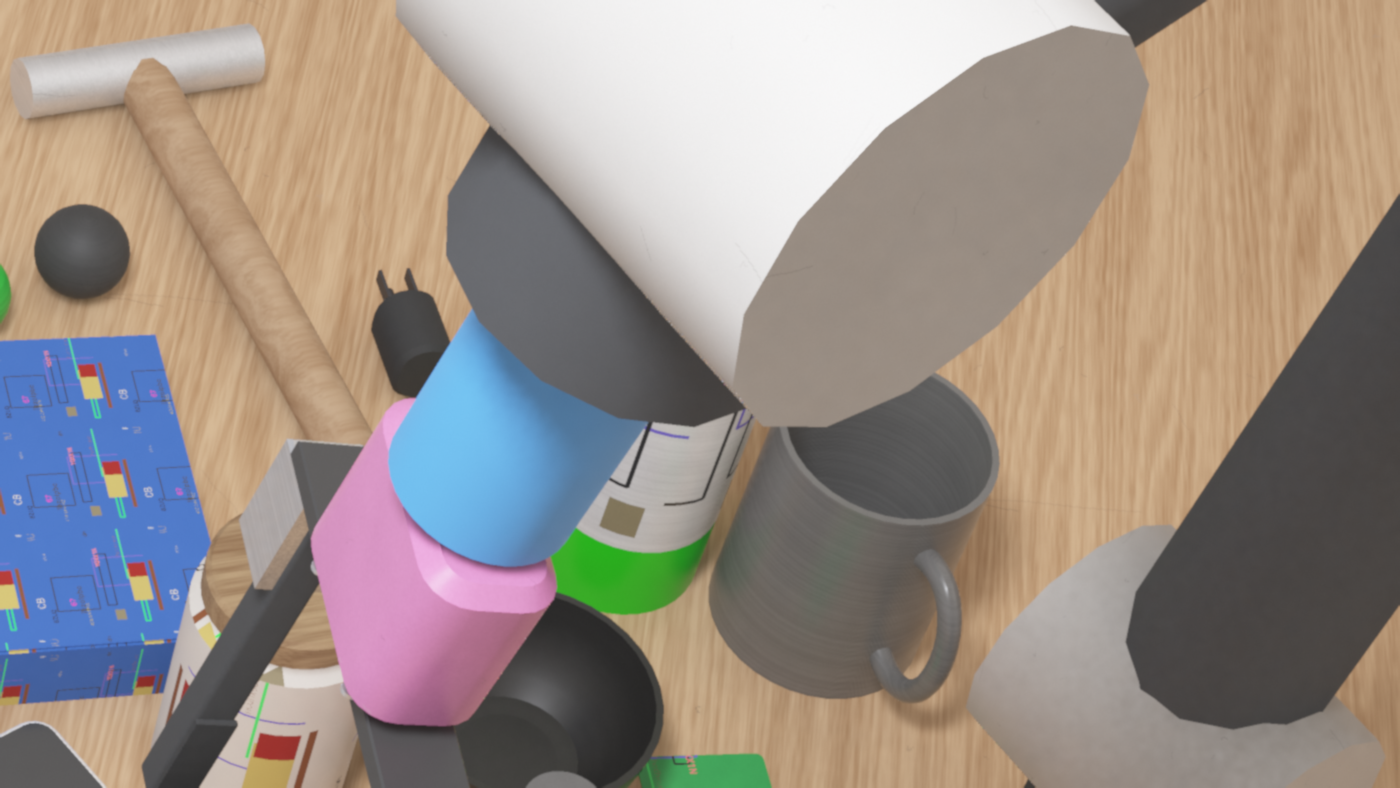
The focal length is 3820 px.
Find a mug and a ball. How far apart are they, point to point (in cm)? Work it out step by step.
Mug: at (848, 565), depth ≈ 150.2 cm
Ball: at (82, 251), depth ≈ 157.6 cm
Gap in the image plane ≈ 33.8 cm
Depth gap = 157.6 - 150.2 = 7.4 cm
Distance = sqrt(gap in the image plane^2 + depth gap^2) = sqrt(33.8^2 + 7.4^2) = 34.6 cm
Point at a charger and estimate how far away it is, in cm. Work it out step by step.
Pixel: (408, 335)
Edges: (375, 341), (440, 317)
Size in pixels = sqrt((440 - 375)^2 + (341 - 317)^2) = 69 px
Real size ≈ 3.0 cm
Depth = focal length * real size / size in pixels = 3820 * 3.0 / 69 = 166.1 cm
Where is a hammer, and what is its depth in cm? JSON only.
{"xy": [204, 192], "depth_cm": 163.3}
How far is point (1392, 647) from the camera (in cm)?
166.3
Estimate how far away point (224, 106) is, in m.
1.707
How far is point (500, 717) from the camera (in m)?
1.505
